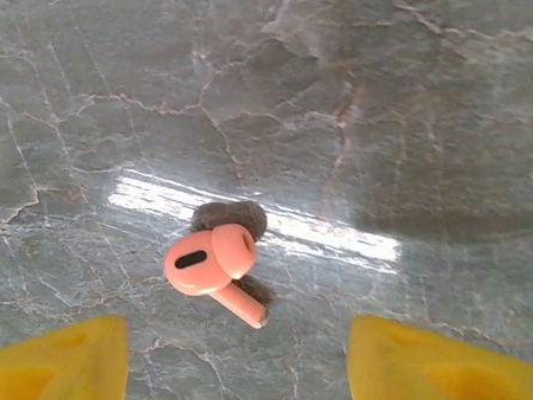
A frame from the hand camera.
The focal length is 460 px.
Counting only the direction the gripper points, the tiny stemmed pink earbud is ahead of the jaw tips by 2.1 cm.
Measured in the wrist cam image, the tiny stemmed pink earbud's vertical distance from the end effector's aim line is 0.3 cm up.
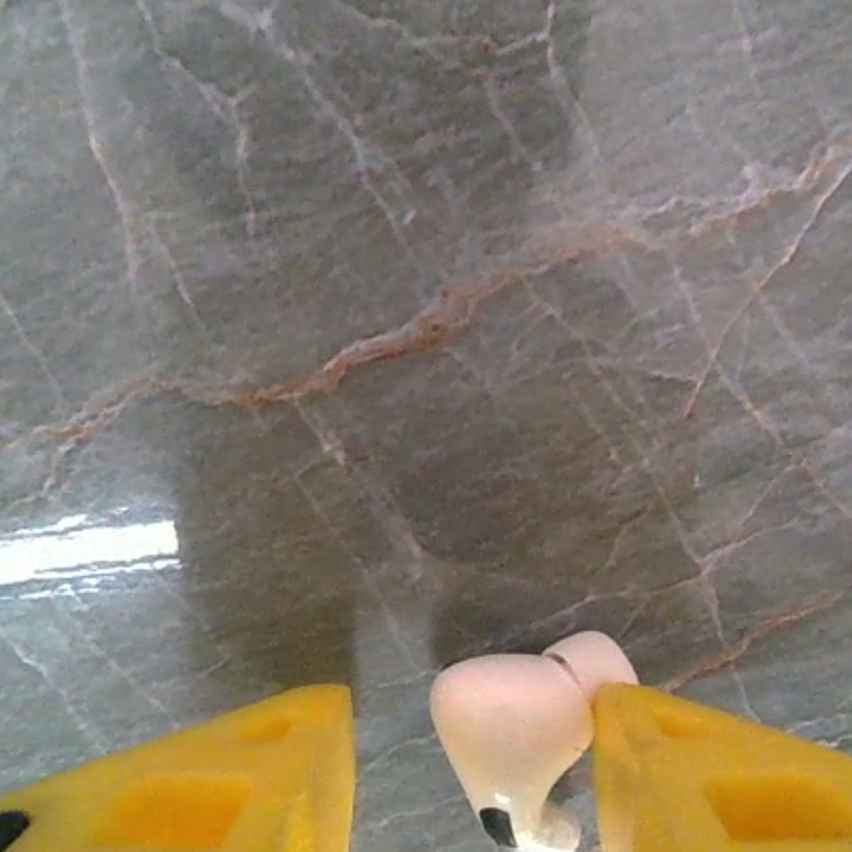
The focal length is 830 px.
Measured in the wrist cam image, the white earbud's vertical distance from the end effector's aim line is 0.5 cm up.
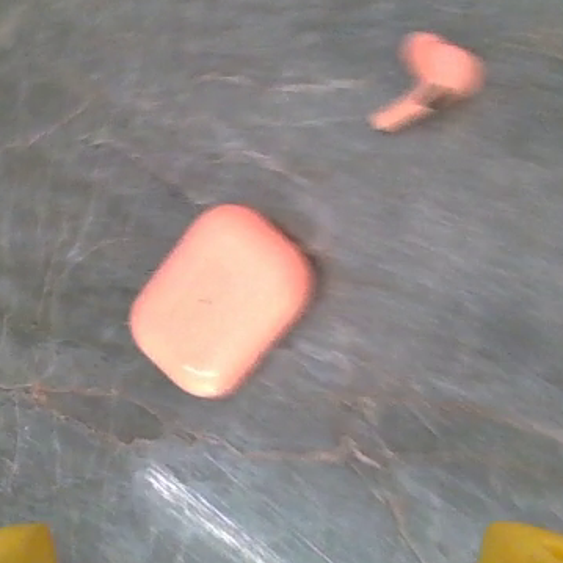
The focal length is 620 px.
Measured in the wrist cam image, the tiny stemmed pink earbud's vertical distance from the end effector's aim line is 6.0 cm up.
